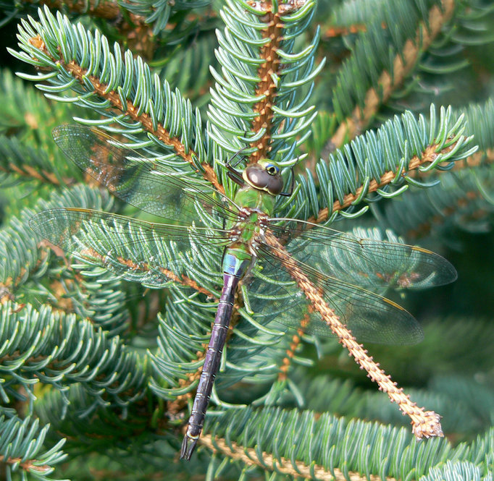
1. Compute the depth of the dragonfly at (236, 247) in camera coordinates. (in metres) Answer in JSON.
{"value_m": 0.191}
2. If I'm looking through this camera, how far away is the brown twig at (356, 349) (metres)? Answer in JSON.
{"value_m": 0.170}
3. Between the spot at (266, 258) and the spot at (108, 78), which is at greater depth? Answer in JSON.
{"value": "spot at (266, 258)"}
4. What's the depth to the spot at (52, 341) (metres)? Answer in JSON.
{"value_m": 0.178}
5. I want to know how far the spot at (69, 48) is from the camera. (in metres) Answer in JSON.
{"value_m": 0.161}
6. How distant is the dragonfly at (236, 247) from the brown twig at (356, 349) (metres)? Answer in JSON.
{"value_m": 0.041}
